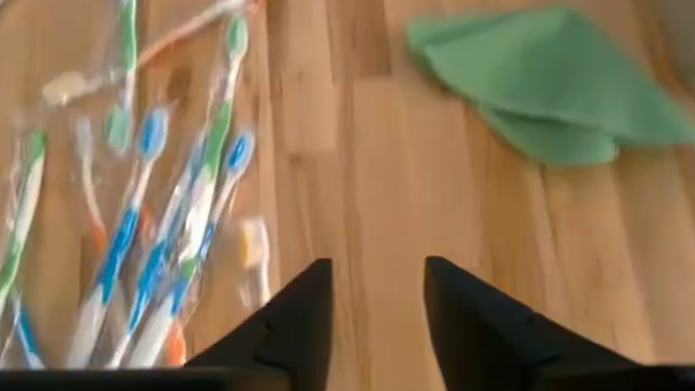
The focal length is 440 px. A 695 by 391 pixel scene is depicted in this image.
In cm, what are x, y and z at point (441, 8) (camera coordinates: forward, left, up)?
(31.5, -6.8, 13.5)

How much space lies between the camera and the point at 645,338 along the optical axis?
26.0 centimetres

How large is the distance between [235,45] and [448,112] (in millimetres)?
157

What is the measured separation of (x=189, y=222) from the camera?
273 millimetres

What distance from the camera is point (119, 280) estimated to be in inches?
10.39

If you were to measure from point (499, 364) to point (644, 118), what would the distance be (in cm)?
25.4

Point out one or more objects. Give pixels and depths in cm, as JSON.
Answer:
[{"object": "folded green cloth", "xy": [552, 83], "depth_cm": 28.0}]

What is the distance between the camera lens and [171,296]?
261mm

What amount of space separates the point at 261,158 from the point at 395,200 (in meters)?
0.093

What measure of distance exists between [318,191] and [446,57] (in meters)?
0.122

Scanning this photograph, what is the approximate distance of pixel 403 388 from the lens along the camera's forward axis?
257 mm

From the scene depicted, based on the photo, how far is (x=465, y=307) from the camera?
77 millimetres

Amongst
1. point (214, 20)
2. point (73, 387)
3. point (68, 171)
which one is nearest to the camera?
point (73, 387)

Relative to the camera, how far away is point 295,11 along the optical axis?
0.317 metres

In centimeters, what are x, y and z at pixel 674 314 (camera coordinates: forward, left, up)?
(26.3, -19.7, -7.2)

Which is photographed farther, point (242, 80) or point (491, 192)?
point (242, 80)

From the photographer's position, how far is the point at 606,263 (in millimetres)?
271

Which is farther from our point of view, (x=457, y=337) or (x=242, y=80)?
(x=242, y=80)
